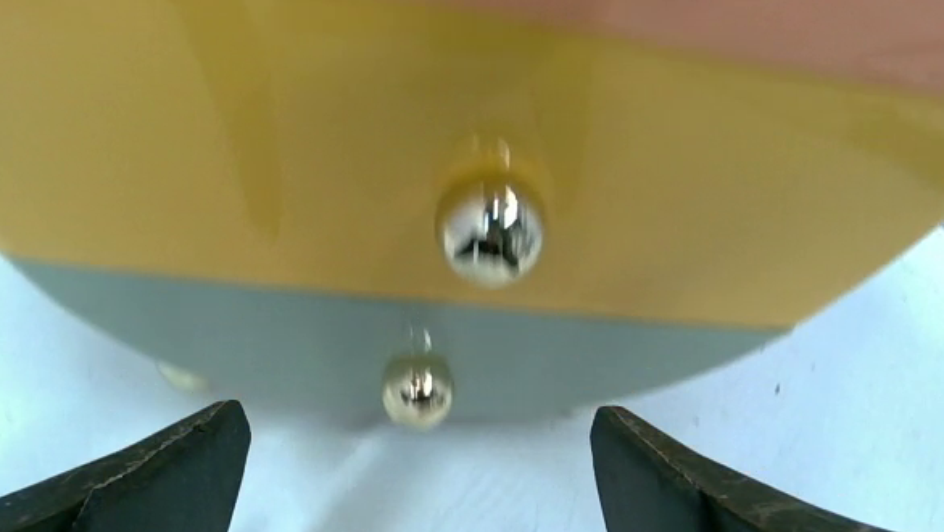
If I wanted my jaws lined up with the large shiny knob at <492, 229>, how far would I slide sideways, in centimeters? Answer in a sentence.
The left-right offset of the large shiny knob at <492, 229> with respect to the end effector is 1.6 centimeters right.

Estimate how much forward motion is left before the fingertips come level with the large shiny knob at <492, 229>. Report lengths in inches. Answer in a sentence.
Looking down the gripper's axis, the fingertips are behind the large shiny knob at <492, 229> by 0.6 inches.

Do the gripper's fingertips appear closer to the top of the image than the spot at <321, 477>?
Yes.

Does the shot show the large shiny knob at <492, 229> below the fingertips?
No.

